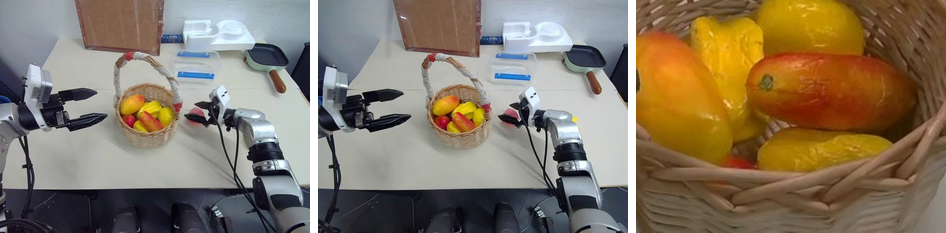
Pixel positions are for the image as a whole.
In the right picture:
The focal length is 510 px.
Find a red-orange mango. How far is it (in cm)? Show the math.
Position in the image: (831, 90)
Edges: (829, 129), (834, 53)
Size in pixels = √((834 - 829)² + (129 - 53)²) = 76 px
True size ≈ 3.9 cm
Distance = focal length · true size / size in pixels = 510 · 3.9 / 76 = 26.2 cm
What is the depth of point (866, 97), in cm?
25.8
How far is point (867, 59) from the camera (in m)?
0.27
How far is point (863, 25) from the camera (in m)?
0.32
